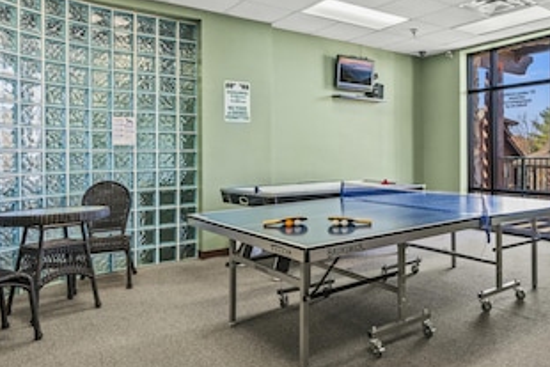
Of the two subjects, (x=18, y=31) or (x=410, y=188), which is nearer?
(x=18, y=31)

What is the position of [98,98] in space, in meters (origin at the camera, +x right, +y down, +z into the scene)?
(-1.68, -0.87, 4.99)

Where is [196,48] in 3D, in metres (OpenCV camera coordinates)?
(-0.84, -1.55, 5.46)

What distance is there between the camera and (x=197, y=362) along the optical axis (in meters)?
2.85

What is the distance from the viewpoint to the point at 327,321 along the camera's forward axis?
10.9 feet

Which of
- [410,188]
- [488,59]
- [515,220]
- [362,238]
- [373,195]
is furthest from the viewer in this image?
[488,59]

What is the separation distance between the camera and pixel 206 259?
546 cm

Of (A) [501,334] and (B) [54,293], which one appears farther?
(B) [54,293]

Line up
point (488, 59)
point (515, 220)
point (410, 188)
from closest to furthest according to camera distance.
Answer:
point (515, 220), point (410, 188), point (488, 59)

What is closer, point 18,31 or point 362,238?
point 362,238

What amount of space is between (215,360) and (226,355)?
81 mm

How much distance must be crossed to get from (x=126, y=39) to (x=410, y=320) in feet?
13.1

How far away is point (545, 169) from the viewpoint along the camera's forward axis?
19.0ft

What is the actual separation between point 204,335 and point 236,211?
86 centimetres

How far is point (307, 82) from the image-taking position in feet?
20.6

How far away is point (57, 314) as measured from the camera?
12.8ft

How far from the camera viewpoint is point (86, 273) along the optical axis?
3916mm

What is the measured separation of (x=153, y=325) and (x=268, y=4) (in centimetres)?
336

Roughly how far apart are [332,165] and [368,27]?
1993 mm

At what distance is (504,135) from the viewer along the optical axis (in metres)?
6.53

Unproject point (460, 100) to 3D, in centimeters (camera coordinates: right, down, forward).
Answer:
(288, -129, 662)

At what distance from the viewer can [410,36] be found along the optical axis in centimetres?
593

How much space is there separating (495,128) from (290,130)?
317 centimetres
